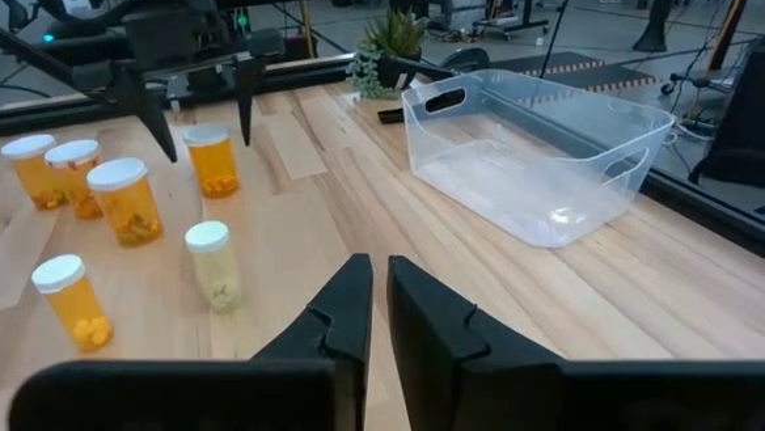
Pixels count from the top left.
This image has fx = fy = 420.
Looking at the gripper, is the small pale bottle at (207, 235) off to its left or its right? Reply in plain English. In this image, the small pale bottle at (207, 235) sits on the gripper's left.
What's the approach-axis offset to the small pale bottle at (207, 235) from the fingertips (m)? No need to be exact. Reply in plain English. Depth-wise, along the approach, the small pale bottle at (207, 235) lies in front of the fingers by 0.15 m.
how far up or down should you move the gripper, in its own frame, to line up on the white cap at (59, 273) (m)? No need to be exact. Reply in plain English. In the eye-in-hand camera, the up/down gap between the gripper's aim and the white cap at (59, 273) is 0.07 m down.
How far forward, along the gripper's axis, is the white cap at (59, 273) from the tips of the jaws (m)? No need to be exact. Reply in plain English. The approach depth from the fingertips to the white cap at (59, 273) is about 0.12 m.
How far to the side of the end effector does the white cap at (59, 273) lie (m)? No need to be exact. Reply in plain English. The TCP must translate sideways to align with the white cap at (59, 273), by 0.18 m to the left.
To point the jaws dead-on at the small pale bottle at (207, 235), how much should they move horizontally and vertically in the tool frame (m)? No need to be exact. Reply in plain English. To center the small pale bottle at (207, 235) on the tool axis, the gripper moves 0.10 m to the left and 0.06 m down.
